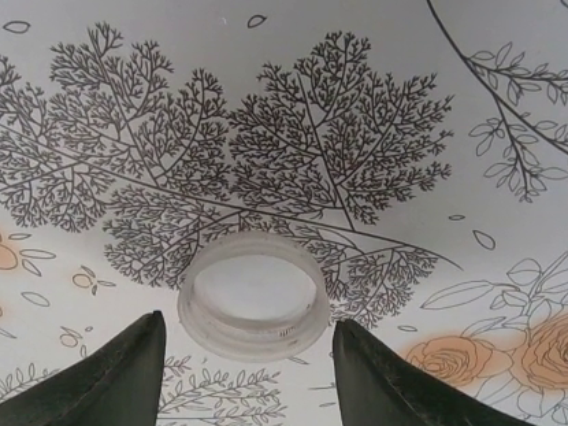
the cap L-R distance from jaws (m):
right 0.001
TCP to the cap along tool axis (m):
0.013
